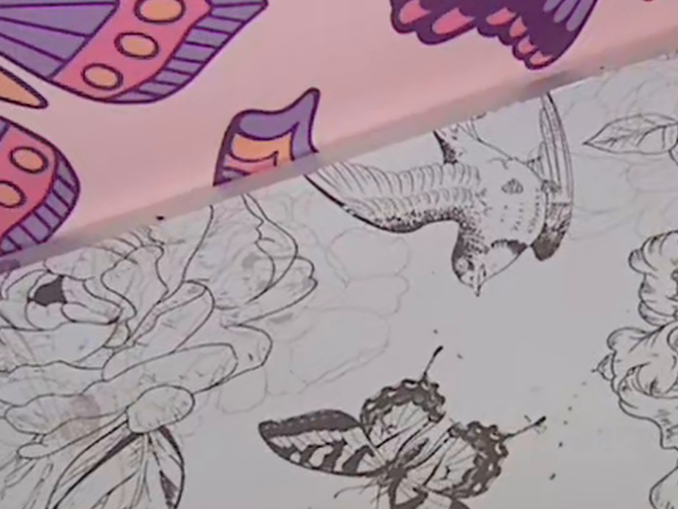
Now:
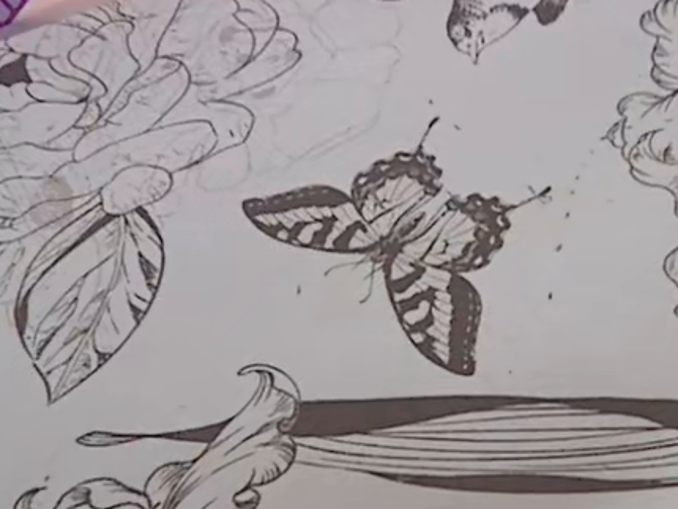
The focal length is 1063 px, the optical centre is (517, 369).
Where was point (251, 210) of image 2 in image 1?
[266, 432]
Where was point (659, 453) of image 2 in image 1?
out of view
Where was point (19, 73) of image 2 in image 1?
[55, 293]
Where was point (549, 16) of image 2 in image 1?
[545, 252]
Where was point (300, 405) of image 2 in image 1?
out of view
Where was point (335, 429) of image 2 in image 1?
out of view
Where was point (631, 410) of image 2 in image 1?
out of view
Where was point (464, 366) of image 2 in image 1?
out of view
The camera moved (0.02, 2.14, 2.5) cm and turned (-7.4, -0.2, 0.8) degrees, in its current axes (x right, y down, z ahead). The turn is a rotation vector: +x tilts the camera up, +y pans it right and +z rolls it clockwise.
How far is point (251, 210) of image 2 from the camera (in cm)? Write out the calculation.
In image 1: (266, 432)
Lens distortion: small, but non-square pixels can throw off triangulation
Depth ≈ 33.3 cm
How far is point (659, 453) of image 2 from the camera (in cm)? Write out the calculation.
In image 1: out of view, so can't triangulate
Depth ≈ 27.4 cm
